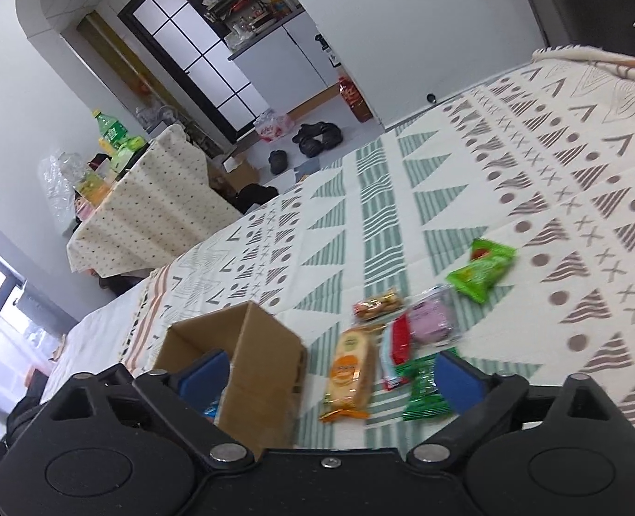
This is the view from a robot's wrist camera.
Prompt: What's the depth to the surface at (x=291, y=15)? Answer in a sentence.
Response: The surface at (x=291, y=15) sits 2.105 m from the camera.

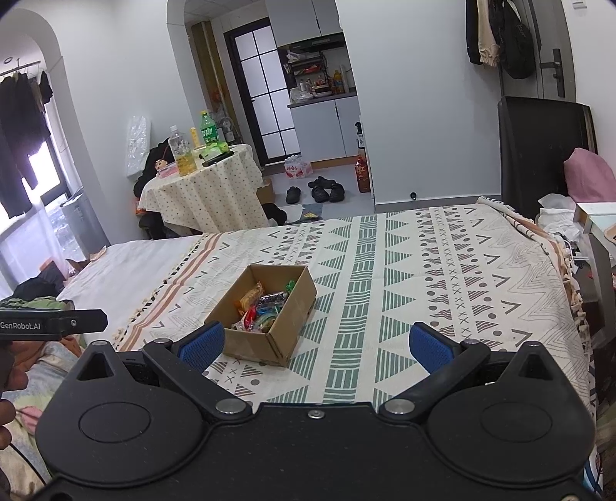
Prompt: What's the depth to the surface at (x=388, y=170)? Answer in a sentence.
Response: The surface at (x=388, y=170) sits 1.788 m from the camera.

